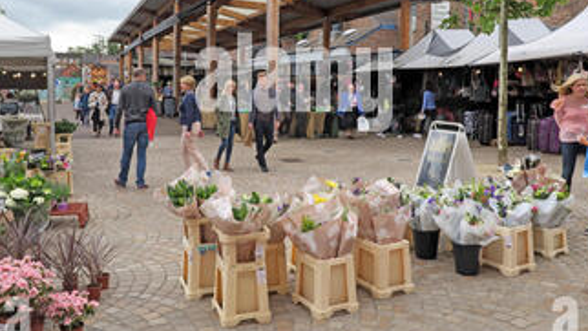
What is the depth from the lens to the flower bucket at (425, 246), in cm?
457.8
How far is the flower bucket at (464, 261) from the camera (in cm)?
418.4
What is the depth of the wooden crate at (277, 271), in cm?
374.0
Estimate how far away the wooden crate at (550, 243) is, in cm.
467.6
